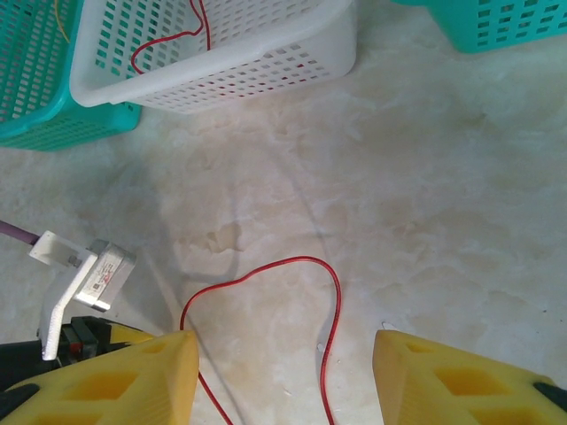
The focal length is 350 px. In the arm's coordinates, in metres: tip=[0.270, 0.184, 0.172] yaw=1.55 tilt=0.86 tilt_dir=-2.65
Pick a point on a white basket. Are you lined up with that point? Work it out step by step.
White basket: at (272, 44)
Going straight down, the gripper lands at: (406, 327)
Offset right in the picture ≈ -0.039 m
Offset up in the picture ≈ 0.159 m
Picture right, in the arm's axes = (cos(yaw), sin(yaw)) = (cos(1.55), sin(1.55)) = (0.021, 1.000)
Picture up, in the arm's axes = (-sin(yaw), cos(yaw)) = (-1.000, 0.021)
Move = offset right × picture right + offset up × picture up = -0.039 × (0.021, 1.000) + 0.159 × (-1.000, 0.021) = (-0.160, -0.036) m
New position = tip + move = (0.270, 0.184) + (-0.160, -0.036) = (0.110, 0.148) m
Distance to move = √((-0.160)² + (-0.036)²) = 0.164 m
Lined up (within 0.02 m)? 0.164 ≥ 0.02, so no
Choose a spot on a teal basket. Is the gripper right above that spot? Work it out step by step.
Teal basket: at (42, 119)
Going straight down, the gripper lands at: (406, 327)
Offset right in the picture ≈ -0.279 m
Offset up in the picture ≈ 0.180 m
Picture right, in the arm's axes = (cos(yaw), sin(yaw)) = (cos(1.55), sin(1.55)) = (0.021, 1.000)
Picture up, in the arm's axes = (-sin(yaw), cos(yaw)) = (-1.000, 0.021)
Move = offset right × picture right + offset up × picture up = -0.279 × (0.021, 1.000) + 0.180 × (-1.000, 0.021) = (-0.186, -0.275) m
New position = tip + move = (0.270, 0.184) + (-0.186, -0.275) = (0.084, -0.091) m
Distance to move = √((-0.186)² + (-0.275)²) = 0.332 m
Lined up (within 0.02 m)? 0.332 ≥ 0.02, so no
